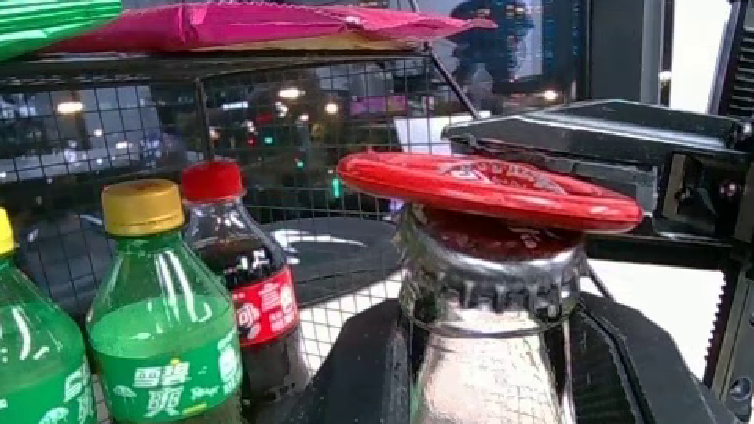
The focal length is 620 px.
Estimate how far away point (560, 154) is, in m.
0.124
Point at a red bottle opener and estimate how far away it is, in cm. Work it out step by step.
Pixel: (461, 189)
Endpoints: (340, 161), (642, 214)
Size in pixels = √((642 - 340)² + (214 - 161)²) = 307 px
Physical size ≈ 4.4 cm
Distance from the camera = focal length · physical size / size in pixels = 620 · 4.4 / 307 = 8.9 cm
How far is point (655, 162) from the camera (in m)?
0.129
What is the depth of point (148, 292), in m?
0.256
